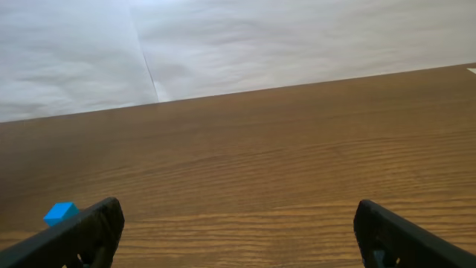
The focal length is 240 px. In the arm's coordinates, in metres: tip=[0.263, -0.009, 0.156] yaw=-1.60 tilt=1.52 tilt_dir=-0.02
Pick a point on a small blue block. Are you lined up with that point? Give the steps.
Small blue block: at (63, 211)
Where the gripper would land if lowered straight down: below the image
Error right in the image ≈ -0.254 m
Error up in the image ≈ 0.149 m
Image right, in the arm's axes = (cos(yaw), sin(yaw)) = (cos(-1.60), sin(-1.60)) = (-0.029, -1.000)
Image up, in the arm's axes = (-sin(yaw), cos(yaw)) = (1.000, -0.029)
Move = error right * image right + error up * image up = -0.254 * (-0.029, -1.000) + 0.149 * (1.000, -0.029) = (0.156, 0.250) m
Target = tip + move = (0.263, -0.009) + (0.156, 0.250) = (0.419, 0.241) m
Distance to move = sqrt(0.156^2 + 0.250^2) = 0.295 m
Lined up (within 0.02 m)? 0.295 >= 0.02, so no
